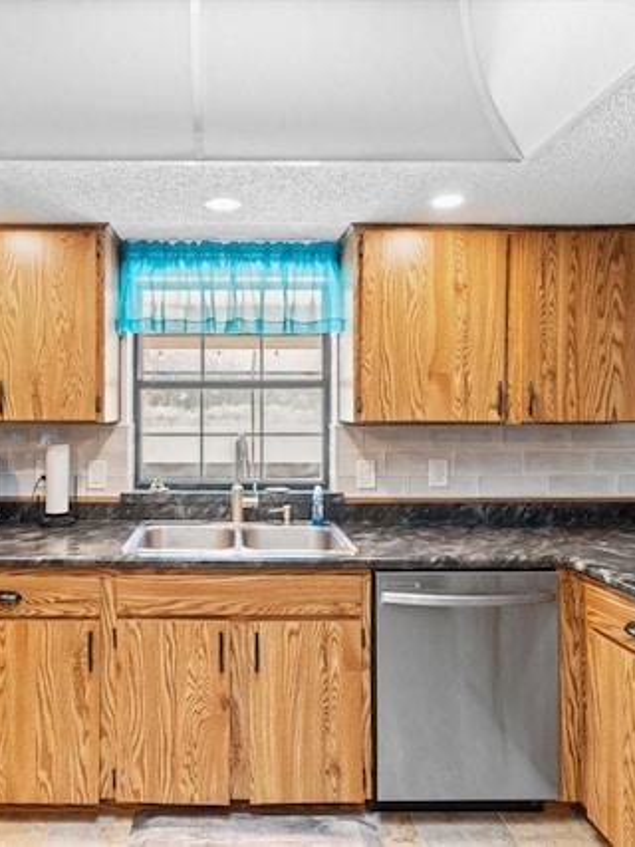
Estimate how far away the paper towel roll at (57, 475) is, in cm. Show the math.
Edges: (58, 443), (57, 516)
Physical size ~ 29.3 cm
Size in the image = sqrt((58 - 57)**2 + (516 - 443)**2) = 73 px
Focal length ~ 690 px
Distance from the camera = focal length * physical size / size in the image = 690 * 29.3 / 73 = 276.9 cm
